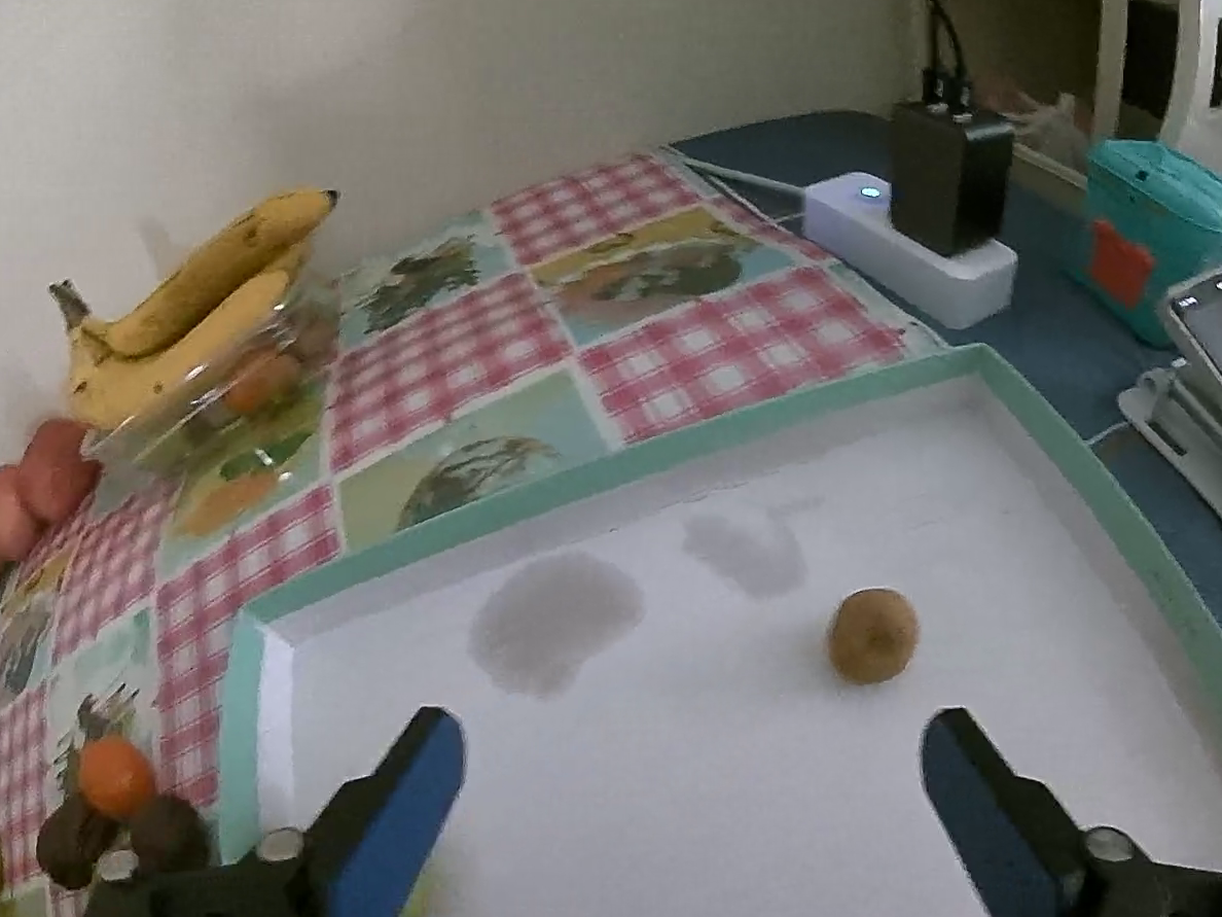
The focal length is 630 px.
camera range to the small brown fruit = 0.158 m
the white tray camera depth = 0.162 m
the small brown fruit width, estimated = 0.025 m
